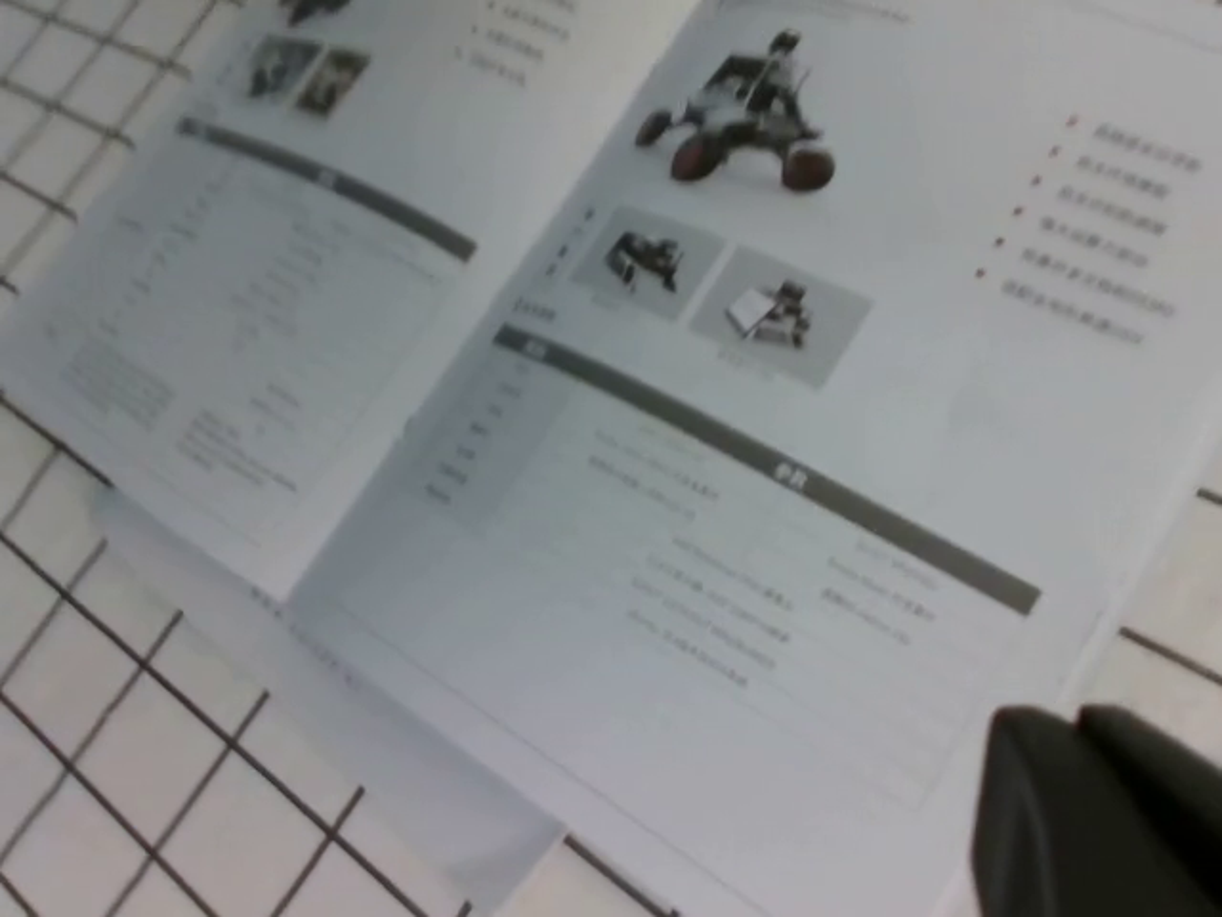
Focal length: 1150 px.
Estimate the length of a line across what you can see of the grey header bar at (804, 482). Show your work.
Actual span ≈ 17.7 cm
Endpoints: (502, 328), (1036, 602)
Apparent span = √((1036 − 502)² + (602 − 328)²) = 600 px
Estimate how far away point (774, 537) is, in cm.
30.8
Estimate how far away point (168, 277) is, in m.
0.429
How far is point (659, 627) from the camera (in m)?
0.312
